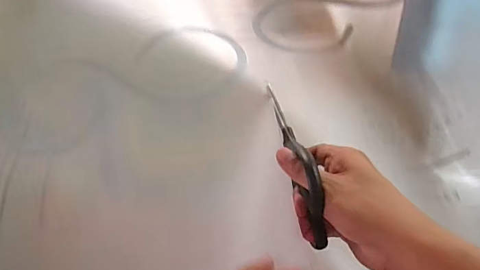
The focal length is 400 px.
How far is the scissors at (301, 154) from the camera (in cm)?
36.6
